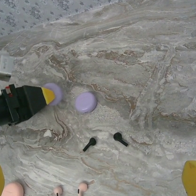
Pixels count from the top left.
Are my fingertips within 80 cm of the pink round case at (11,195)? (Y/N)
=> Y
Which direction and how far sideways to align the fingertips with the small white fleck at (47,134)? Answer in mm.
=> left 100 mm
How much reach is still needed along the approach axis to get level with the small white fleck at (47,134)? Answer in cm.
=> around 27.3 cm
